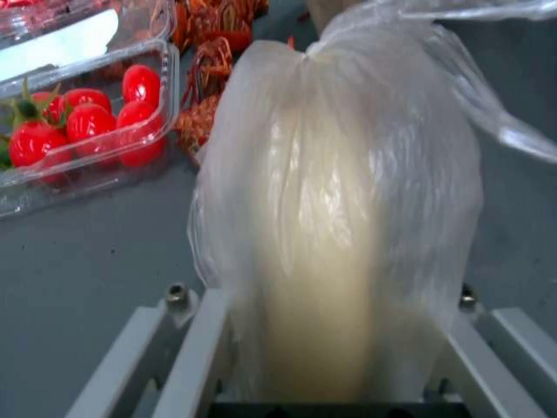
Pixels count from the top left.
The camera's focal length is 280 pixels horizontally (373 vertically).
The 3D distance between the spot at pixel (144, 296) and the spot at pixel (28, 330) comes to five centimetres.
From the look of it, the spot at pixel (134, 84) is nineteen centimetres from the camera.
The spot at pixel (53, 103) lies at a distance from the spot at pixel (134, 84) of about five centimetres.
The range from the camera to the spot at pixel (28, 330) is twelve centimetres.
